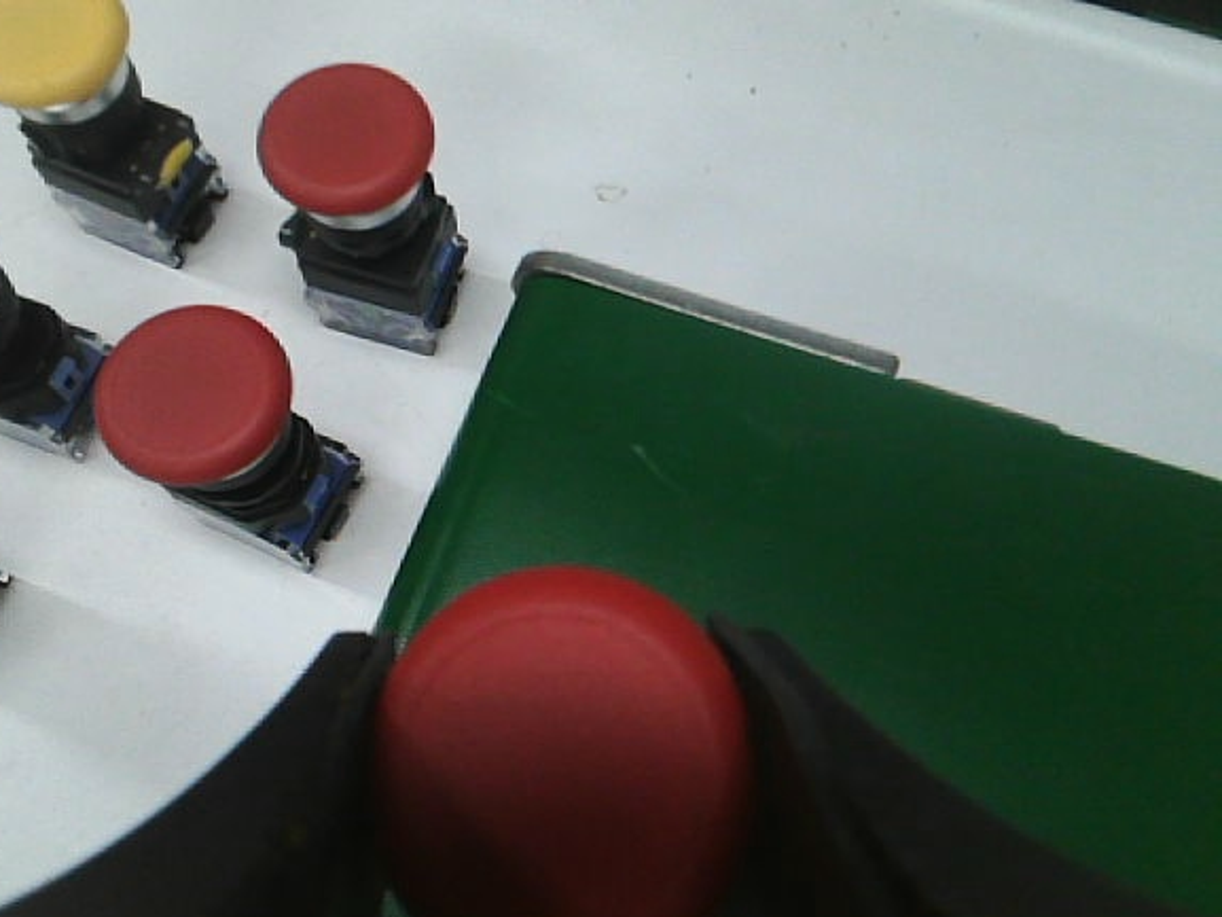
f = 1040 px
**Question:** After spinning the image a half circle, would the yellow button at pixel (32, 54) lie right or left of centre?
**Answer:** right

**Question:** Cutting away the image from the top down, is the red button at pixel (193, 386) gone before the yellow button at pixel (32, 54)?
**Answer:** no

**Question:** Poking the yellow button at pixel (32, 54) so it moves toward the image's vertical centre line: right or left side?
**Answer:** left

